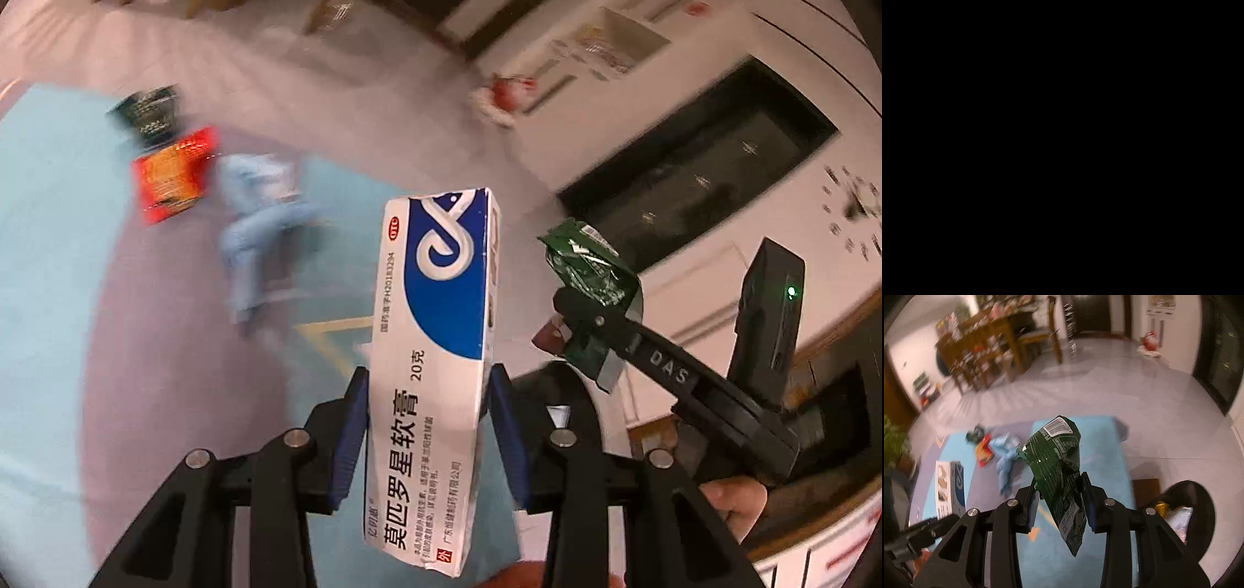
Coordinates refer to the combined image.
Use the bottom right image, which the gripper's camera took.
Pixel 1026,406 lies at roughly 1047 millimetres from the camera.
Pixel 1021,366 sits 1429 millimetres from the camera.
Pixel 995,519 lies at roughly 63 millimetres from the camera.
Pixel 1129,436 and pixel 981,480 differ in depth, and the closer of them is pixel 981,480.
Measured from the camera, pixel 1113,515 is 62 millimetres away.
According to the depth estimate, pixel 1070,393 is 1071 millimetres from the camera.
